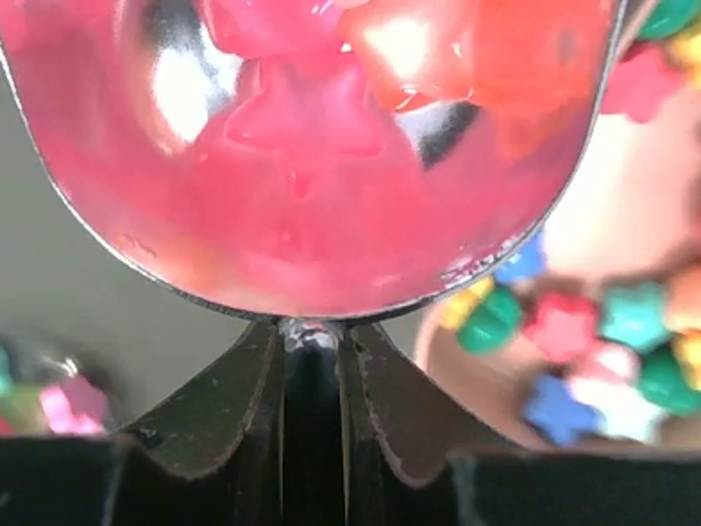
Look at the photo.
Q1. distance from camera to pixel (x=285, y=178) in millimeters? Number only.
A1. 121

Q2. Tell me the distance between the camera and pixel (x=59, y=197). (in millimeters) Number only.
A2. 242

Q3. From where this photo was taken, how far away is pixel (x=449, y=101) in millimeters? Number only.
A3. 118

Q4. For pixel (x=601, y=127) and pixel (x=376, y=373), whose distance to the camera is larger?
A4. pixel (x=601, y=127)

Q5. Guess how far pixel (x=244, y=206) is from the lens. (in millimeters) Number only.
A5. 119

Q6. Camera distance of pixel (x=381, y=124) in millimeters? Number only.
A6. 121

